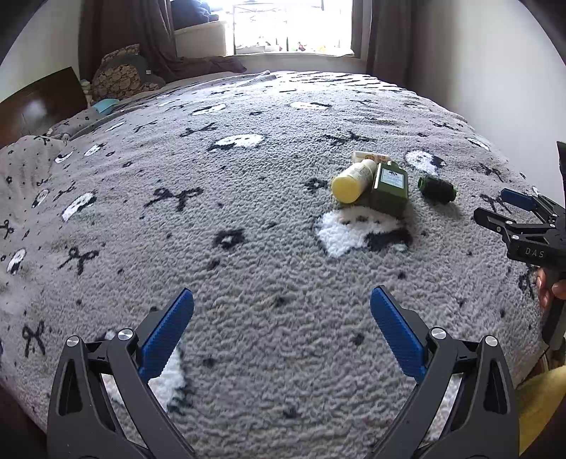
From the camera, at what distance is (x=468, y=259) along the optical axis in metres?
0.163

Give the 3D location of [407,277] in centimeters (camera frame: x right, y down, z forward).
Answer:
(10.4, 4.2, 15.9)

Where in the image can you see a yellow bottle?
(351, 181)

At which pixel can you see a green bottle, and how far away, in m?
(389, 186), 0.204 m

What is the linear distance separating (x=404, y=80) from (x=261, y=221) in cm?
179.7

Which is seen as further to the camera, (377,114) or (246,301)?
(377,114)

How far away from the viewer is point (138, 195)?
0.833ft

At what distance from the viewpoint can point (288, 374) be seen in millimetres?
115

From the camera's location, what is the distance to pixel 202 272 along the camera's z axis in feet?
0.551

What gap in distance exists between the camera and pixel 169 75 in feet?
3.477

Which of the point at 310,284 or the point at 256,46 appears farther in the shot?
the point at 256,46

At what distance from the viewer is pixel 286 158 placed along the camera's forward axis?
0.286m

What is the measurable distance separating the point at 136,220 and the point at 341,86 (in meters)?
0.745

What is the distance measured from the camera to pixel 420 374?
2.04 inches

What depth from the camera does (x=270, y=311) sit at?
0.477 feet

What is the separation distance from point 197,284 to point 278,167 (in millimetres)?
178

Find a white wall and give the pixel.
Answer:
(477, 71)

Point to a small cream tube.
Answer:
(370, 156)

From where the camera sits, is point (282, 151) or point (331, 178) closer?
point (331, 178)

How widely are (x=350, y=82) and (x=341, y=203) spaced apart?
914mm

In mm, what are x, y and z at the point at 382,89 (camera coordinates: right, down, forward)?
(407, -571, 700)
